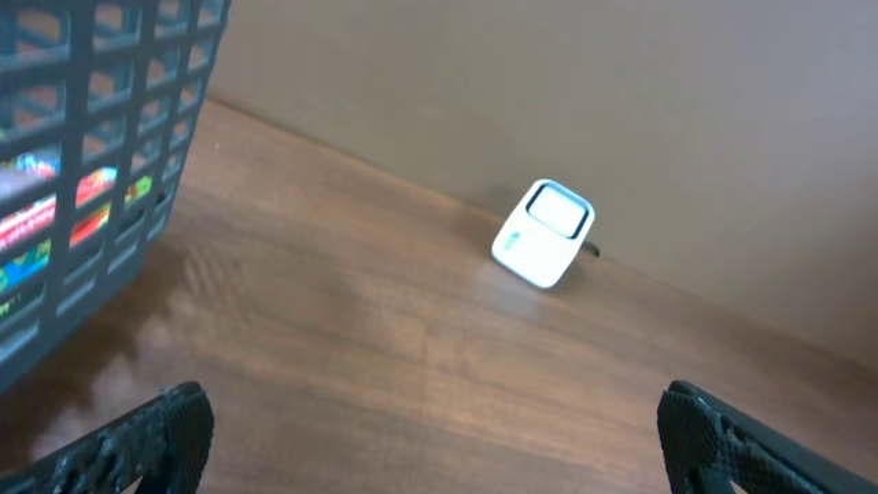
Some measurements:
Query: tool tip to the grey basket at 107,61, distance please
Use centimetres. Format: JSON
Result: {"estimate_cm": 16.6}
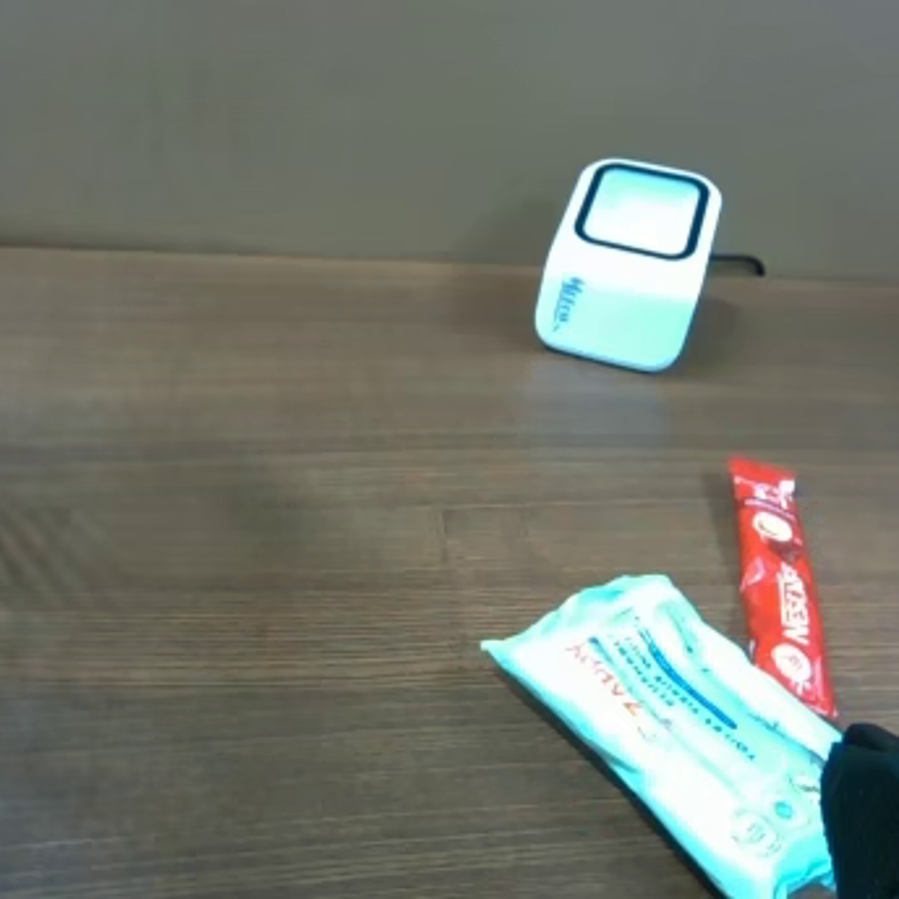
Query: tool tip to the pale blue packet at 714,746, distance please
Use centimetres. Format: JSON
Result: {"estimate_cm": 20.3}
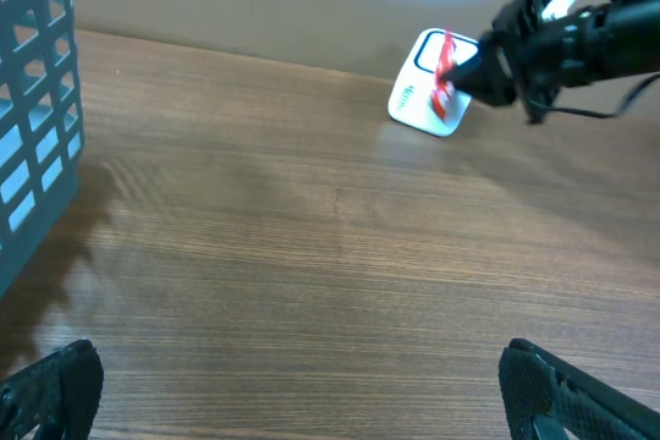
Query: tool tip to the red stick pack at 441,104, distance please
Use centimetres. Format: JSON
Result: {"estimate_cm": 43.9}
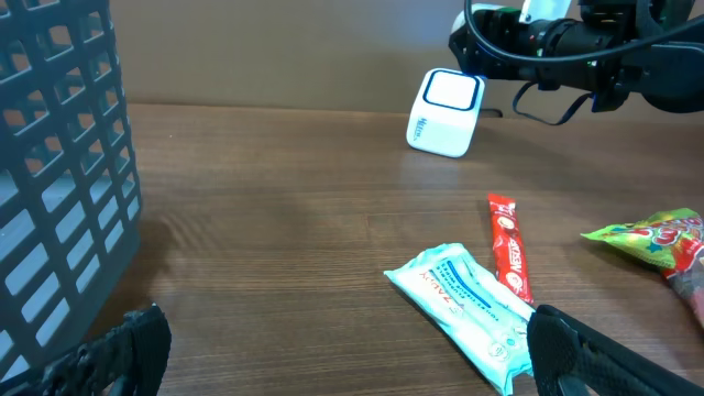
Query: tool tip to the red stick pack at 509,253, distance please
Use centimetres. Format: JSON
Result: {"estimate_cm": 29.2}
